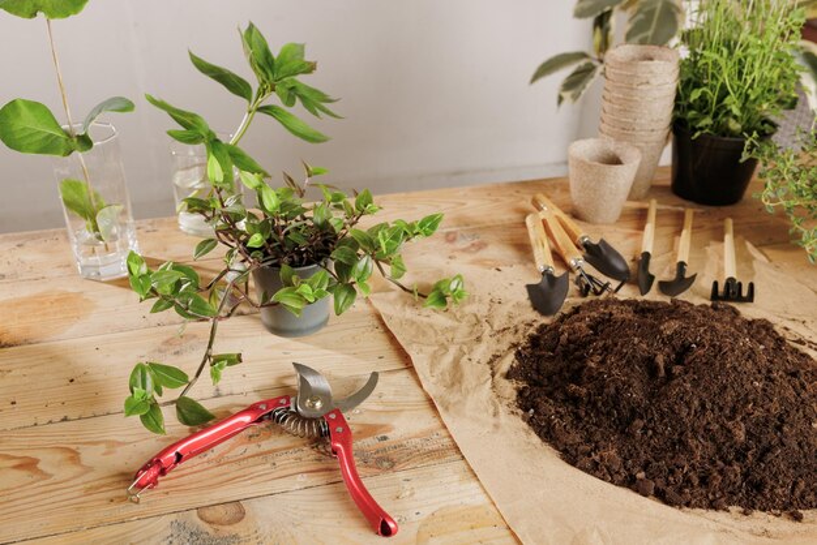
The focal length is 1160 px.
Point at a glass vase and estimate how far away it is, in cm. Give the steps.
Location: (97, 206)
Endpoints: (92, 124), (105, 279)
Apparent span = √((105 − 92)² + (279 − 124)²) = 156 px
Physical span ≈ 19.7 cm
Distance = focal length × physical span / apparent span = 1160 × 19.7 / 156 = 146.5 cm
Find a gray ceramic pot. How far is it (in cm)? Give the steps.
Location: (282, 314)
Endpoints: (255, 270), (315, 331)
Apparent span = √((315 − 255)² + (331 − 270)²) = 86 px
Physical span ≈ 10.3 cm
Distance = focal length × physical span / apparent span = 1160 × 10.3 / 86 = 138.9 cm
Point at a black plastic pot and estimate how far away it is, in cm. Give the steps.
Location: (709, 168)
Endpoints: (672, 151), (748, 184)
Apparent span = √((748 − 672)² + (184 − 151)²) = 83 px
Physical span ≈ 12.2 cm
Distance = focal length × physical span / apparent span = 1160 × 12.2 / 83 = 170.5 cm
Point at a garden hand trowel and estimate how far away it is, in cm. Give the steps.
Location: (544, 264)
Endpoints: (534, 214), (552, 314)
Apparent span = √((552 − 534)² + (314 − 214)²) = 102 px
Physical span ≈ 13.0 cm
Distance = focal length × physical span / apparent span = 1160 × 13.0 / 102 = 147.8 cm
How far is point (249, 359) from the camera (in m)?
1.366
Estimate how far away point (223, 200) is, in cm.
138.4
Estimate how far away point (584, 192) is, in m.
1.650
